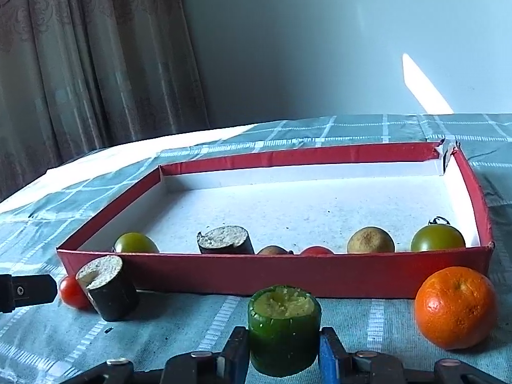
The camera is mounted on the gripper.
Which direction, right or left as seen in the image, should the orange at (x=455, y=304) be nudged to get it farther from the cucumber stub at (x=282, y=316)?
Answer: right
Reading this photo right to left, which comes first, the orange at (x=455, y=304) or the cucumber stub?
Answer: the orange
